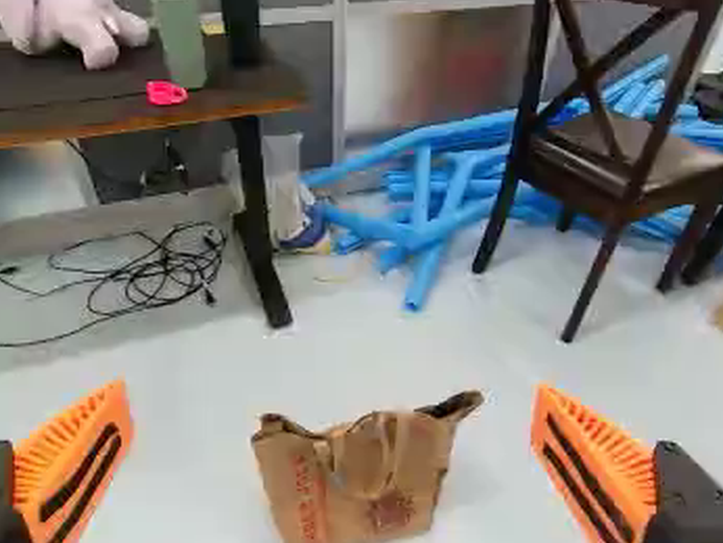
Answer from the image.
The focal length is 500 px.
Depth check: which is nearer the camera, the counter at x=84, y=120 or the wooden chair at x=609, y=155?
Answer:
the counter
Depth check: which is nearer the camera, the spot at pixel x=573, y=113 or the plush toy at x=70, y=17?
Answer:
the plush toy at x=70, y=17
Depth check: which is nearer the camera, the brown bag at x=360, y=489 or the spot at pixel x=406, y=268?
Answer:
the brown bag at x=360, y=489
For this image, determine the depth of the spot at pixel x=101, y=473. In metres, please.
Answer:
around 0.148 metres
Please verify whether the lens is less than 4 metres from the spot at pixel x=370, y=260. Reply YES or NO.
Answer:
YES
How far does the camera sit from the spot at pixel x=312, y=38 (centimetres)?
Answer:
around 156.8 centimetres
